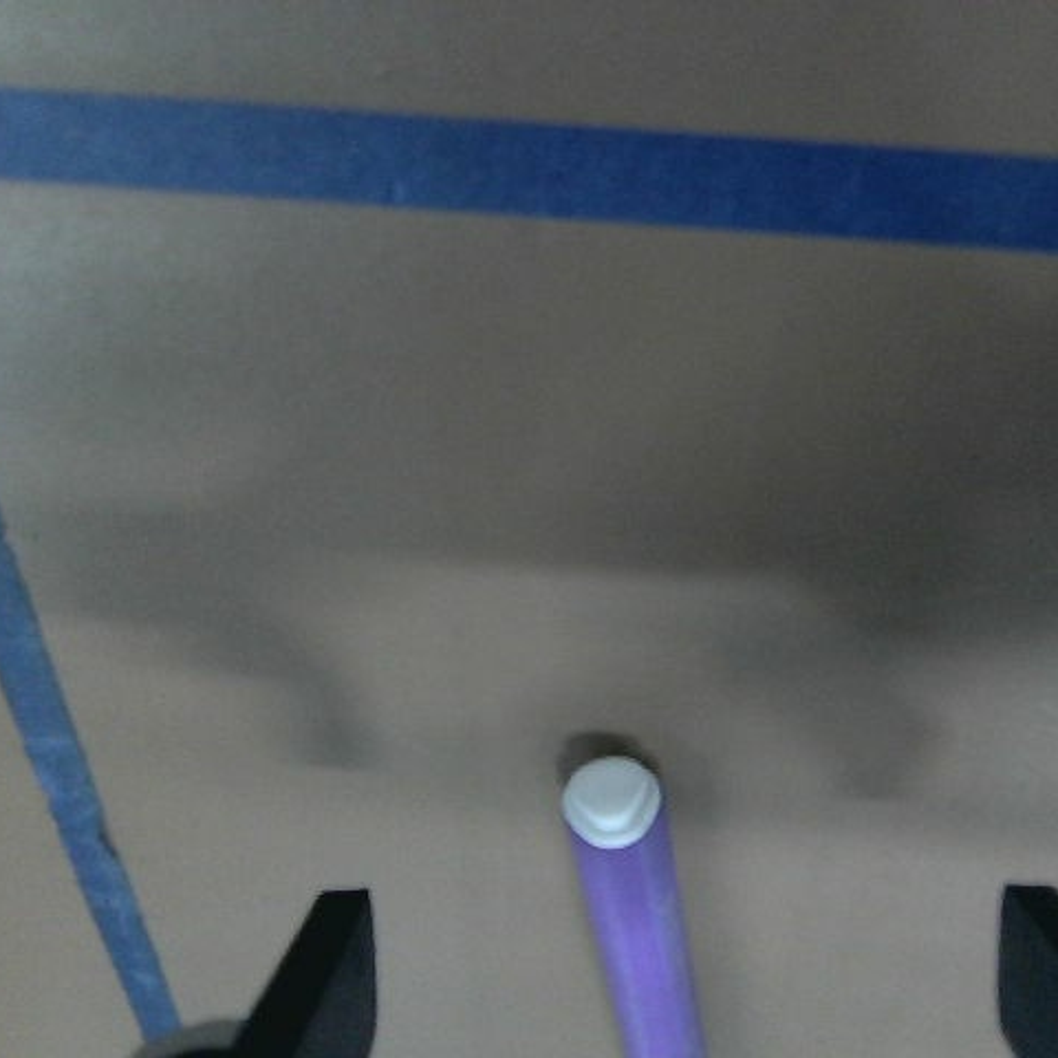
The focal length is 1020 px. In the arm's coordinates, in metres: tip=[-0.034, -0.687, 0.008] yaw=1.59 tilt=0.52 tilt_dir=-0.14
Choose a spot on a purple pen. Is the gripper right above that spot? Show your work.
Purple pen: pixel (631, 918)
Spot straight below the gripper: (692, 832)
Error right in the picture ≈ -0.010 m
Error up in the picture ≈ -0.011 m
Picture right, in the arm's axes = (cos(yaw), sin(yaw)) = (cos(1.59), sin(1.59)) = (-0.019, 1.000)
Picture up, in the arm's axes = (-sin(yaw), cos(yaw)) = (-1.000, -0.019)
Move = error right * picture right + error up * picture up = -0.010 * (-0.019, 1.000) + (-0.011) * (-1.000, -0.019) = (0.011, -0.010) m
Target = tip + move = (-0.034, -0.687) + (0.011, -0.010) = (-0.023, -0.697) m
Length of the move = sqrt(0.011^2 + (-0.010)^2) = 0.015 m
Lined up (within 0.02 m)? 0.015 < 0.02, so yes
